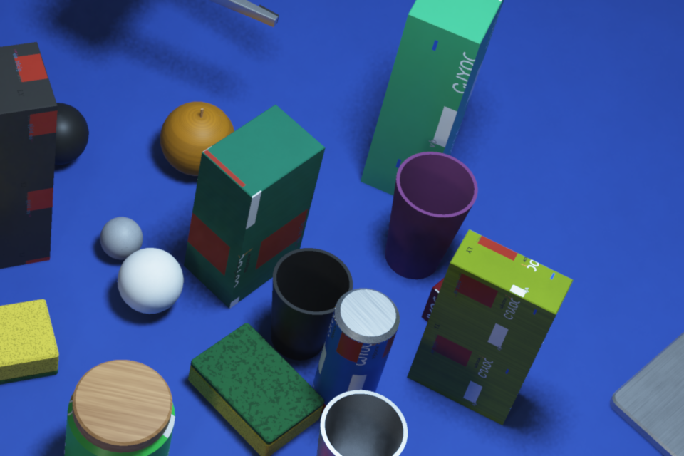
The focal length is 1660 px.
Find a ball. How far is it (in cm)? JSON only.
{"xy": [121, 237], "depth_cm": 145.1}
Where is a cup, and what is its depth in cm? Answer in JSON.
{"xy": [309, 291], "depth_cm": 144.8}
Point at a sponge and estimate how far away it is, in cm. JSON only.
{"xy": [255, 390], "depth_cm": 138.6}
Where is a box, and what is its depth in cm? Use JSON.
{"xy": [251, 204], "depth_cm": 134.7}
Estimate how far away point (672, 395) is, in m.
1.476
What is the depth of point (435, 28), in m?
1.398
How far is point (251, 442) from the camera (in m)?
1.382
